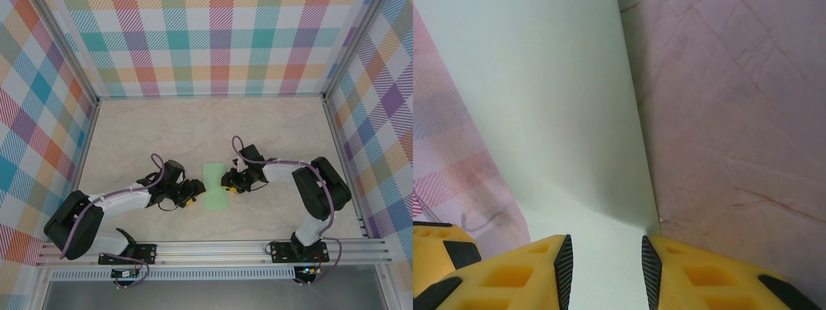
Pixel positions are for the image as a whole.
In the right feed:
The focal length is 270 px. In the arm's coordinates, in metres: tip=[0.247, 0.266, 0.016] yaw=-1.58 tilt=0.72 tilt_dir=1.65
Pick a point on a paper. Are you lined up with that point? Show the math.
Paper: pixel (546, 98)
Going straight down, the gripper lands at: (623, 233)
Offset right in the image ≈ -0.033 m
Offset up in the image ≈ 0.045 m
Image right, in the arm's axes = (cos(yaw), sin(yaw)) = (cos(-1.58), sin(-1.58)) = (-0.009, -1.000)
Image up, in the arm's axes = (-sin(yaw), cos(yaw)) = (1.000, -0.009)
Move = offset right × image right + offset up × image up = -0.033 × (-0.009, -1.000) + 0.045 × (1.000, -0.009) = (0.045, 0.033) m
Target = tip + move = (0.247, 0.266) + (0.045, 0.033) = (0.292, 0.299) m
Length of the move = √(0.045² + 0.033²) = 0.056 m
Lined up (within 0.02 m)? 0.056 ≥ 0.02, so no
